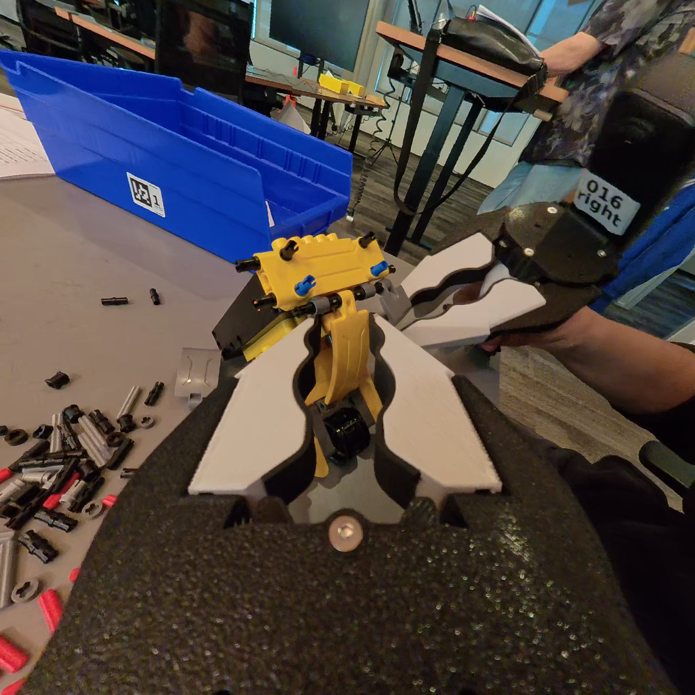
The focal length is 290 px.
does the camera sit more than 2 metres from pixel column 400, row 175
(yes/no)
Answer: No
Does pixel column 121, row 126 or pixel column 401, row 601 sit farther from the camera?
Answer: Pixel column 121, row 126
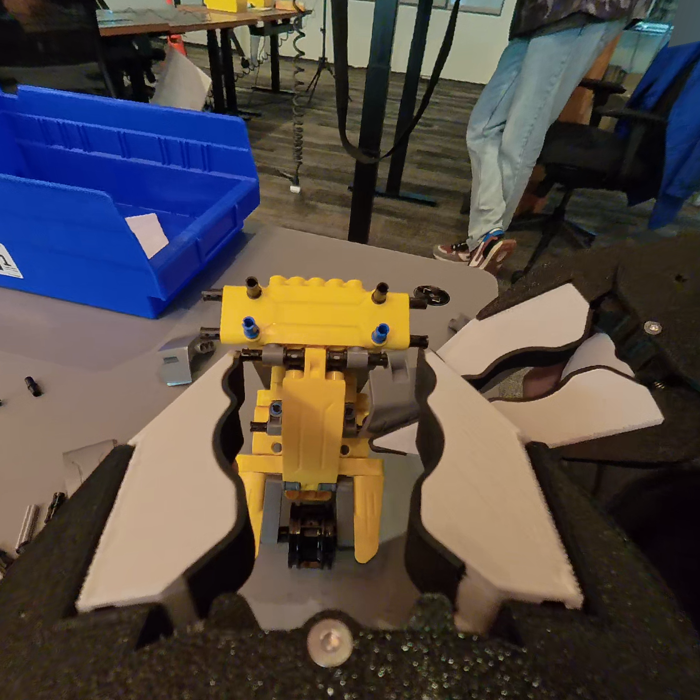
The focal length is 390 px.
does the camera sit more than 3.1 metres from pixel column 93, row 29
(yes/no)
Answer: No
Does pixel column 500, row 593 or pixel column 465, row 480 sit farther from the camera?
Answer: Pixel column 465, row 480
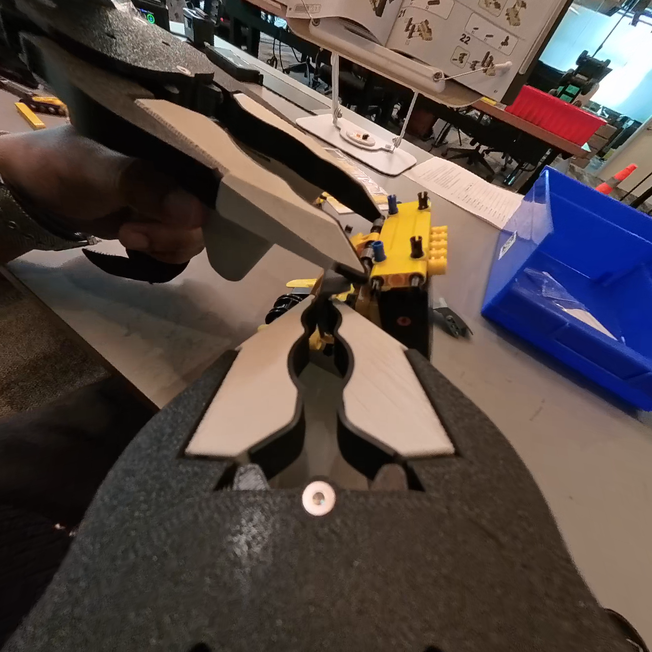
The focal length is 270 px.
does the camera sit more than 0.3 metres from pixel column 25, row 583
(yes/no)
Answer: No
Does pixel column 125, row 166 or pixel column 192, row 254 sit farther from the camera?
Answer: Pixel column 192, row 254
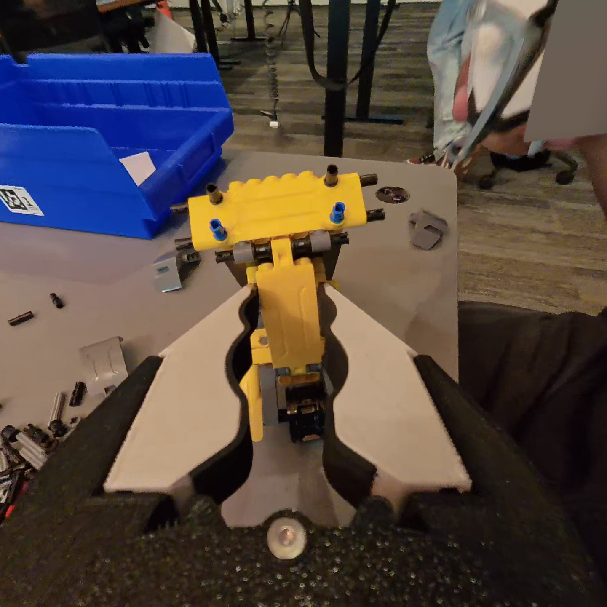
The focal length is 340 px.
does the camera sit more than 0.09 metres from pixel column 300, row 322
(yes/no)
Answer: Yes
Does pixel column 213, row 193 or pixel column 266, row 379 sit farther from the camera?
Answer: Pixel column 266, row 379
